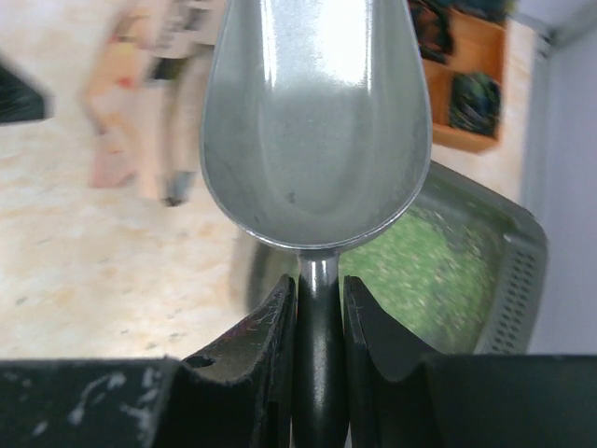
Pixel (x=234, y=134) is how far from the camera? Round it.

6 in

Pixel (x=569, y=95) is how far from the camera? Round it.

24 in

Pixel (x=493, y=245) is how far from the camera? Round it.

22 in

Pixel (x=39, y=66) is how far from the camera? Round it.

18 in

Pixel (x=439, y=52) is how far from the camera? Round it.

20 in

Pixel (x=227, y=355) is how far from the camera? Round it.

3 in

